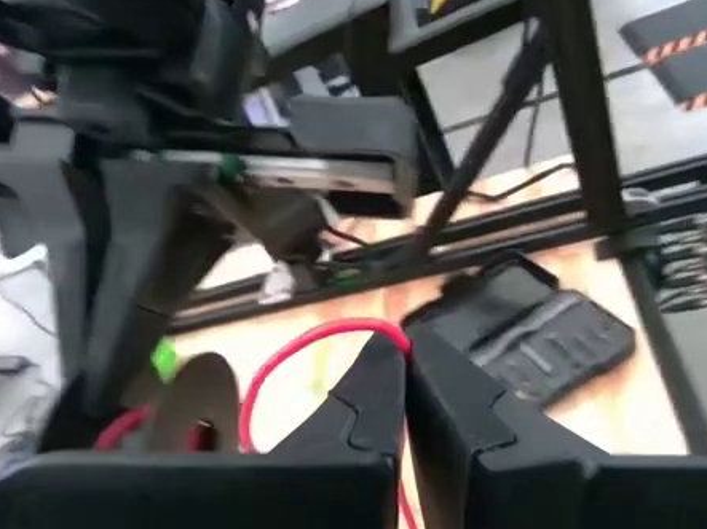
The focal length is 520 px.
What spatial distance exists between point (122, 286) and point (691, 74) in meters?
2.432

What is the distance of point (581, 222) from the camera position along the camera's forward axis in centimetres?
57.1

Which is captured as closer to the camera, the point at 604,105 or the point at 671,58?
the point at 604,105

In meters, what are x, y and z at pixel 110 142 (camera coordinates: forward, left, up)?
(0.163, 0.077, 0.039)

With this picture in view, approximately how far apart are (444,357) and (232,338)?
66.9cm

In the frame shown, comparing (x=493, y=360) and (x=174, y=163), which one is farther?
(x=493, y=360)

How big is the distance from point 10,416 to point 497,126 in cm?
266.1

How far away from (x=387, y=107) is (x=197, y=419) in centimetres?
11.2

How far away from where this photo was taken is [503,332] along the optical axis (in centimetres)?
49.9

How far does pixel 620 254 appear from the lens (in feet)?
1.748

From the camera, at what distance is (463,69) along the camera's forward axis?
3094 mm

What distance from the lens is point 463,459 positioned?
0.214 feet

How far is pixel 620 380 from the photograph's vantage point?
1.424 feet

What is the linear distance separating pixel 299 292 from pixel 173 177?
561 millimetres

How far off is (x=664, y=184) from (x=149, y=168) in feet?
1.892

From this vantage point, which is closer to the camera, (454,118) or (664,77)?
(664,77)

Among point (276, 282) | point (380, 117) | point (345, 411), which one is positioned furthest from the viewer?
point (276, 282)

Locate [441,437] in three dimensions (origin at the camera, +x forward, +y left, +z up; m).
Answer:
(0.075, -0.013, -0.025)

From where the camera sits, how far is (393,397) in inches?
2.85

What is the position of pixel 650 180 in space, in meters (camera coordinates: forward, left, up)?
(0.563, -0.328, 0.093)

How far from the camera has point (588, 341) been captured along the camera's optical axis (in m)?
0.453

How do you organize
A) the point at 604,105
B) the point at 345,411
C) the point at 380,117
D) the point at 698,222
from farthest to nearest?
1. the point at 698,222
2. the point at 604,105
3. the point at 380,117
4. the point at 345,411

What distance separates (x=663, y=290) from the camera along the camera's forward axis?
1.972ft
